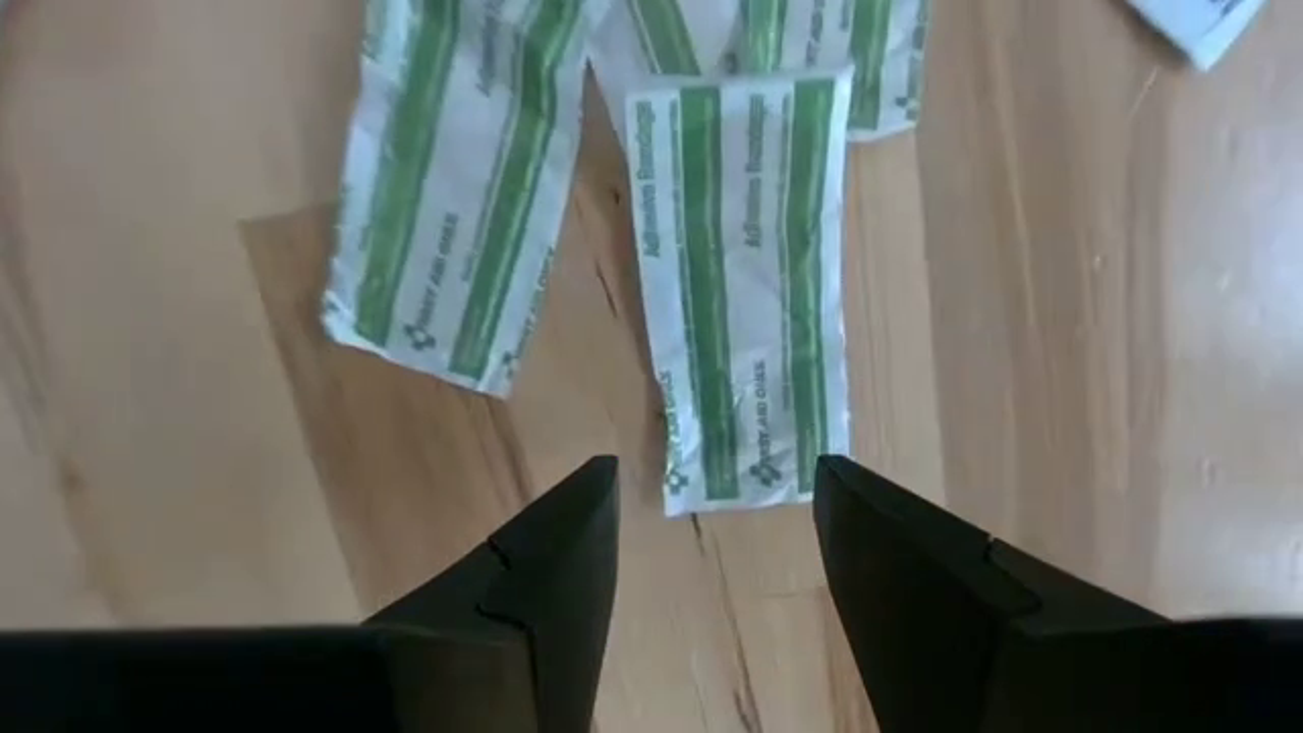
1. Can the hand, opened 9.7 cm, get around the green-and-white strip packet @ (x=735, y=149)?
yep
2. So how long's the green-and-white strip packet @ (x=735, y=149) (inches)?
Approximately 3.4 in.
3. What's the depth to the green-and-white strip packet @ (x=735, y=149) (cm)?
Maybe 12.6 cm.
